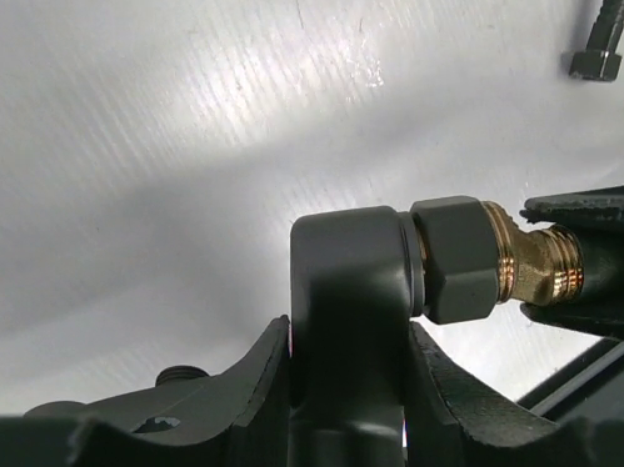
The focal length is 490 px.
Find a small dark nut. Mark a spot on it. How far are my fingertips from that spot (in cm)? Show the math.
Where the fingertips would meet: at (352, 331), depth ≈ 14.9 cm
Small dark nut: at (453, 224), depth ≈ 12.2 cm
Ahead = object depth − fingertip depth = 12.2 − 14.9 = -2.7 cm
Right of the fingertips ≈ 2.5 cm
Down from the fingertips ≈ -3.0 cm
Straight-line distance = √(ahead² + right² + down²) = √((-2.7)² + 2.5² + (-3.0)²) = 4.7 cm
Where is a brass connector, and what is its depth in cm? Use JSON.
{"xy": [539, 261], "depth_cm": 12.4}
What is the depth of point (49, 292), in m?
0.20
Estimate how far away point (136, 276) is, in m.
0.21
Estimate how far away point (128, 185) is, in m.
0.20
